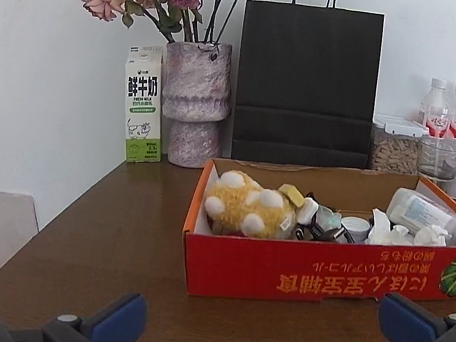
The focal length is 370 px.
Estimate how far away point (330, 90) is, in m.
0.623
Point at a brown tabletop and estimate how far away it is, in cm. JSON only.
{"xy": [80, 269], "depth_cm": 36.4}
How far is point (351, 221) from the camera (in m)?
0.478
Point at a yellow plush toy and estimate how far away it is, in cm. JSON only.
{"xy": [245, 205], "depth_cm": 36.2}
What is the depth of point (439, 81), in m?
0.661
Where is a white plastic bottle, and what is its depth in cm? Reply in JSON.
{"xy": [418, 210], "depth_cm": 38.8}
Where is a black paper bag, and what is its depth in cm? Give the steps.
Pixel: (306, 88)
Endpoints: (237, 79), (376, 92)
Size in the image = √((376 - 237)² + (92 - 79)²) = 140 px
Actual size ≈ 24.9 cm
Distance = focal length · actual size / size in the image = 370 · 24.9 / 140 = 65.8 cm
